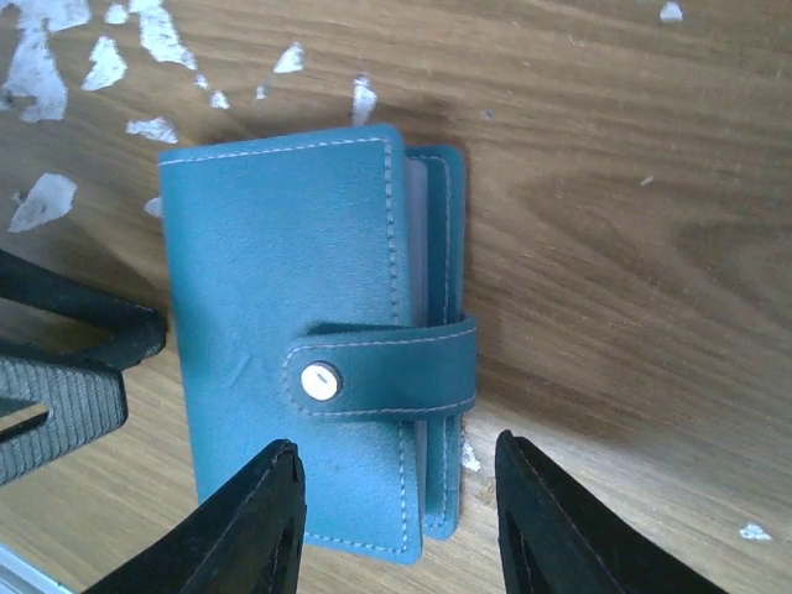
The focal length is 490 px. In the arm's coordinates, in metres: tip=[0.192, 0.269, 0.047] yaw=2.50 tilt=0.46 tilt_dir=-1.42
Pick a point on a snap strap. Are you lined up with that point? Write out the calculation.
Snap strap: pixel (397, 374)
Where the gripper would land: (425, 431)
Error right in the picture ≈ -0.006 m
Error up in the picture ≈ 0.014 m
Picture right, in the arm's axes = (cos(yaw), sin(yaw)) = (cos(2.50), sin(2.50)) = (-0.801, 0.598)
Picture up, in the arm's axes = (-sin(yaw), cos(yaw)) = (-0.598, -0.801)
Move = error right × picture right + error up × picture up = -0.006 × (-0.801, 0.598) + 0.014 × (-0.598, -0.801) = (-0.004, -0.015) m
Target = tip + move = (0.192, 0.269) + (-0.004, -0.015) = (0.188, 0.254) m
Length of the move = √((-0.004)² + (-0.015)²) = 0.016 m
Lined up (within 0.02 m)? 0.016 < 0.02, so yes
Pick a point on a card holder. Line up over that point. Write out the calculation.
Card holder: pixel (314, 244)
Where the gripper would land: (425, 431)
Error right in the picture ≈ -0.026 m
Error up in the picture ≈ 0.043 m
Picture right, in the arm's axes = (cos(yaw), sin(yaw)) = (cos(2.50), sin(2.50)) = (-0.801, 0.598)
Picture up, in the arm's axes = (-sin(yaw), cos(yaw)) = (-0.598, -0.801)
Move = error right × picture right + error up × picture up = -0.026 × (-0.801, 0.598) + 0.043 × (-0.598, -0.801) = (-0.005, -0.050) m
Target = tip + move = (0.192, 0.269) + (-0.005, -0.050) = (0.187, 0.219) m
Length of the move = √((-0.005)² + (-0.050)²) = 0.050 m
Lined up before the move (within 0.02 m)? 0.050 ≥ 0.02, so no
